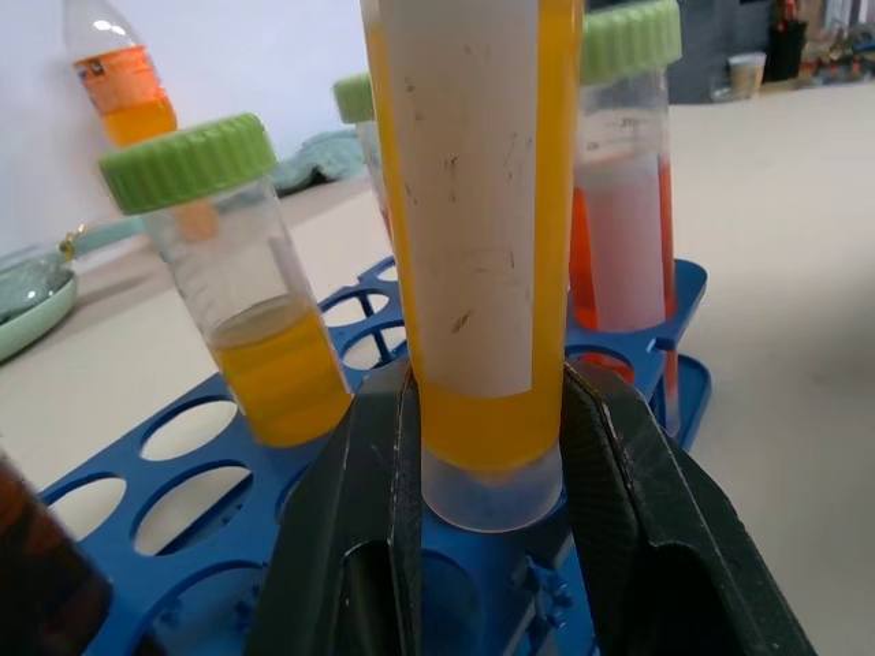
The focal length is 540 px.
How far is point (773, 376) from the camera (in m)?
0.176
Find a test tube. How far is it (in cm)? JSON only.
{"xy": [153, 187], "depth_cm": 10.1}
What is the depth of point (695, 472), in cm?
6.5
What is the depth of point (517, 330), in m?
0.077
